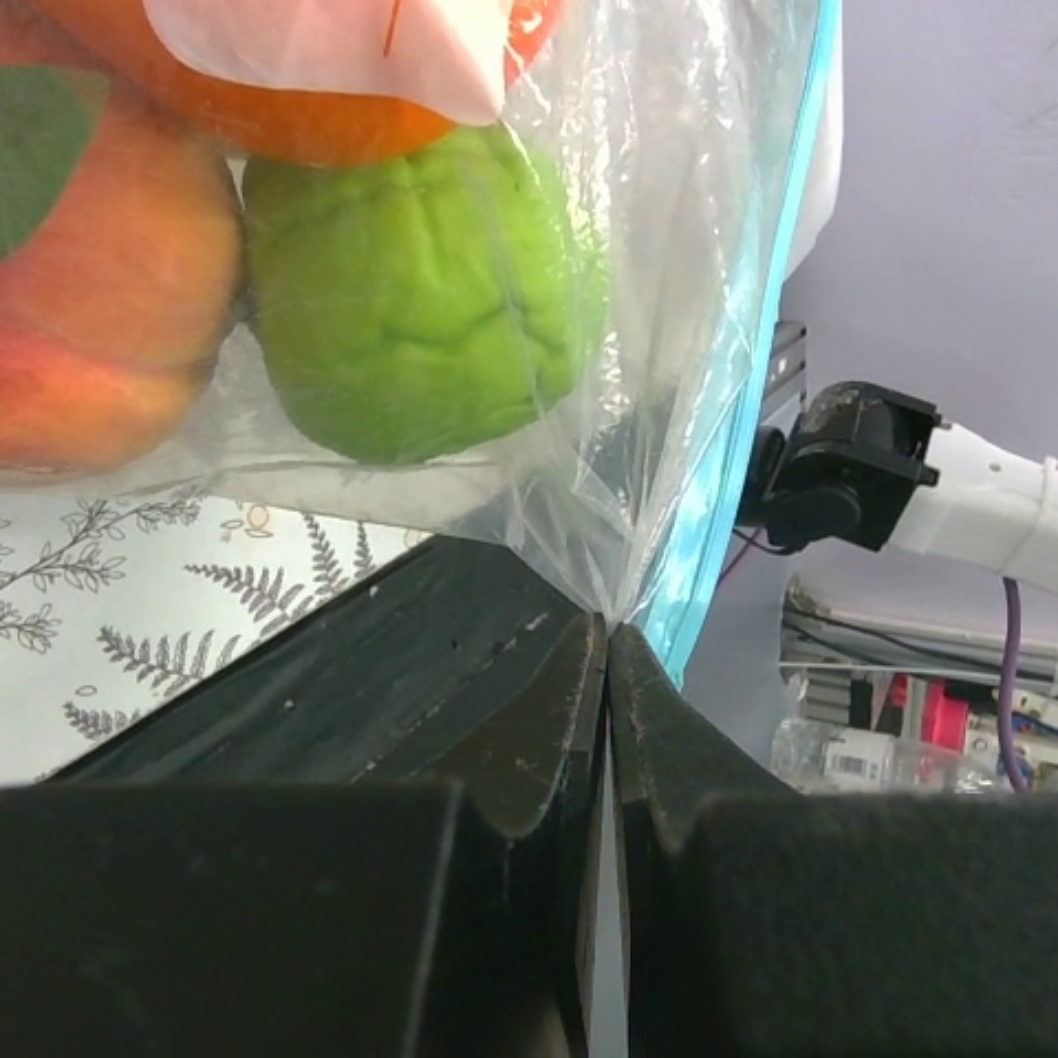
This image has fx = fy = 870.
Q1. Should the orange at (289, 126) go left or right if it is to be horizontally centred in this photo?
A1. Right.

Q2. To get to the food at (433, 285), does the orange at (289, 126) need to travel up or down in the frame?
A2. Down.

Q3. The food narrower than 0.03 m? Return a boolean.
A3. False

